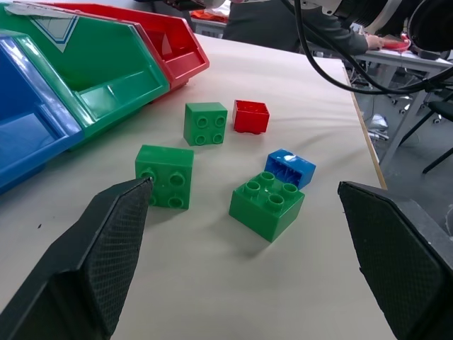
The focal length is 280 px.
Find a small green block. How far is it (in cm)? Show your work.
Position in the image: (205, 118)
Opposite edges: (184, 124), (225, 124)
Span in the image = 225 - 184 = 41 px
True span: about 3.5 cm
Depth = focal length * true span / span in the image = 280 * 3.5 / 41 = 23.9 cm
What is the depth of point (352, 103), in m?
0.406
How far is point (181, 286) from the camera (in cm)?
12.9
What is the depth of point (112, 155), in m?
0.212
